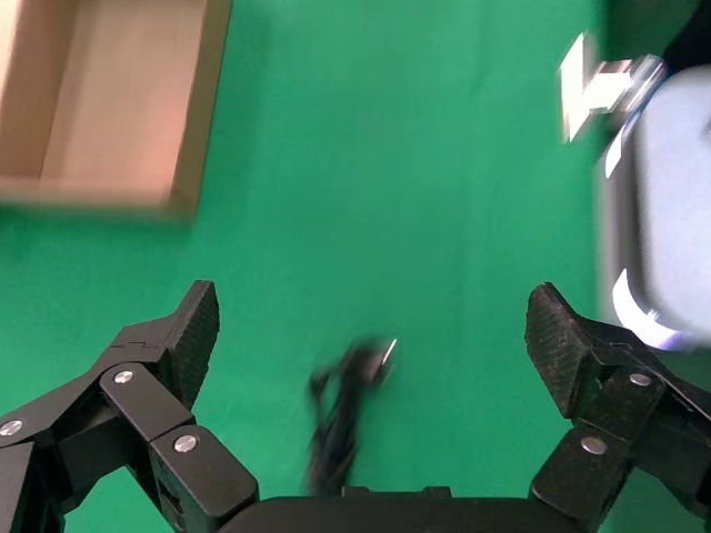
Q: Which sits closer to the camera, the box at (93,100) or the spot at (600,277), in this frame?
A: the spot at (600,277)
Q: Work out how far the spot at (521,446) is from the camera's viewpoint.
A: approx. 13.3 in
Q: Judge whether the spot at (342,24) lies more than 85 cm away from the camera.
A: no
